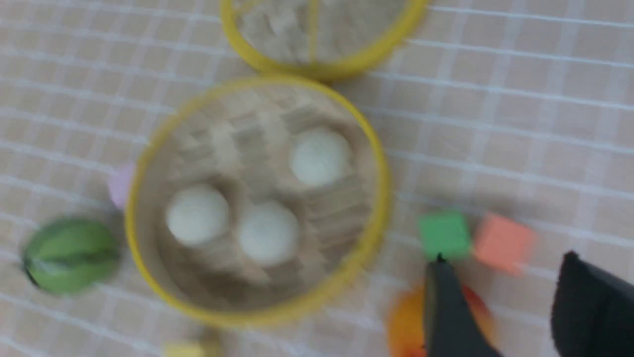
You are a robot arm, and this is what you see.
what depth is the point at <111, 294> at It's 44.8 centimetres away.
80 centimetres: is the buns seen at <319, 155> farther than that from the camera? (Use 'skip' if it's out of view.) no
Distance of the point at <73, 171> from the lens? About 50.9 centimetres.
